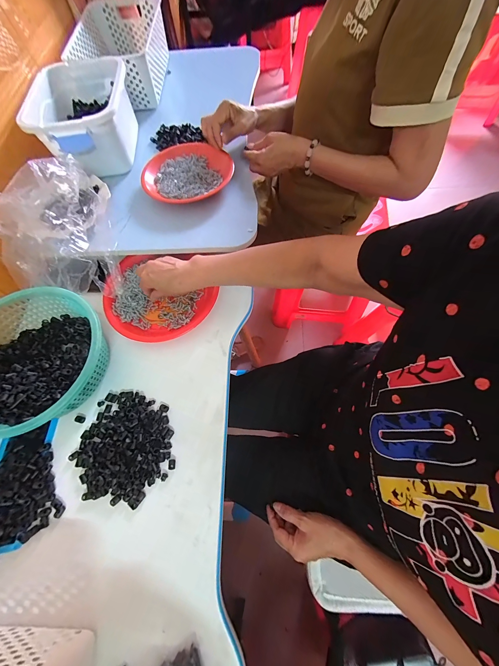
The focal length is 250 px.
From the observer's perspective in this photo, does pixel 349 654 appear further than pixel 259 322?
No

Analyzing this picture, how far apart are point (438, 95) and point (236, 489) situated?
0.717 metres

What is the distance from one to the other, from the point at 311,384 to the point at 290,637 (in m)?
0.927

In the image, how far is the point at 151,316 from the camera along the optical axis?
0.502m

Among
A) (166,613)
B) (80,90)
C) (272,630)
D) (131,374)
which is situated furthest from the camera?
(272,630)

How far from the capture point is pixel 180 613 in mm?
332

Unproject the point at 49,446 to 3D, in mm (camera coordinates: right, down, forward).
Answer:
(-341, 194, 424)

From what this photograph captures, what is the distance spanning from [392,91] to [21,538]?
108.7cm

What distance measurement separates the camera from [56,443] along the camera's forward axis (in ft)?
1.392

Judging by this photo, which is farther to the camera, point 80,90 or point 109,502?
point 80,90

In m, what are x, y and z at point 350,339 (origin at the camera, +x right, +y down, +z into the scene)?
(0.433, 0.027, 1.068)

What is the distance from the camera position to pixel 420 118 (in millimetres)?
379

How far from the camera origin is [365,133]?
469 millimetres

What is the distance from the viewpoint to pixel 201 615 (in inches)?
12.97

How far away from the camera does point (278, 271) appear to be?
37.4 centimetres

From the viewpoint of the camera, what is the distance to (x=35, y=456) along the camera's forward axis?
0.414 meters

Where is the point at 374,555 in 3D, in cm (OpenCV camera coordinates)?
(18.3, 32.5, 36.4)

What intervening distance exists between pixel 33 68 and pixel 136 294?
2.161 ft

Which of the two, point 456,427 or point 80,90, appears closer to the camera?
point 456,427

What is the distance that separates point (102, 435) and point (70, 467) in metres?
0.067

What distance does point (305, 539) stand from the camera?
393mm

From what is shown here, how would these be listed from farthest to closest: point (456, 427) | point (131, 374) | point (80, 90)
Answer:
point (80, 90)
point (131, 374)
point (456, 427)

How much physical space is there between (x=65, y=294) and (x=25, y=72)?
615mm
